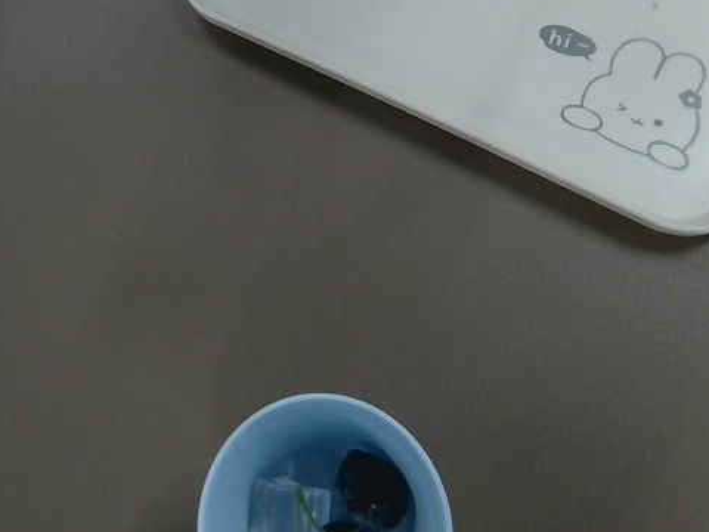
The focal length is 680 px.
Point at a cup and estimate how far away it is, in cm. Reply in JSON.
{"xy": [324, 486], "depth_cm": 27.1}
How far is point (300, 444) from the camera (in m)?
0.255
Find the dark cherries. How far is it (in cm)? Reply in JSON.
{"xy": [374, 486], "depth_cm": 25.6}
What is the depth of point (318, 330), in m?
0.310
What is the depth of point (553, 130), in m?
0.330
